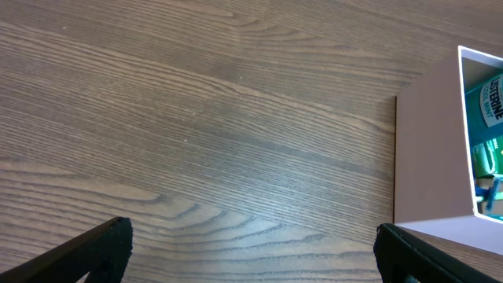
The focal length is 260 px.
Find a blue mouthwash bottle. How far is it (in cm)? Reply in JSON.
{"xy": [484, 99], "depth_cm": 28.2}
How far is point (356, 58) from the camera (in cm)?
38.2
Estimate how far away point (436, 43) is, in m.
0.420
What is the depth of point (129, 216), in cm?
25.8
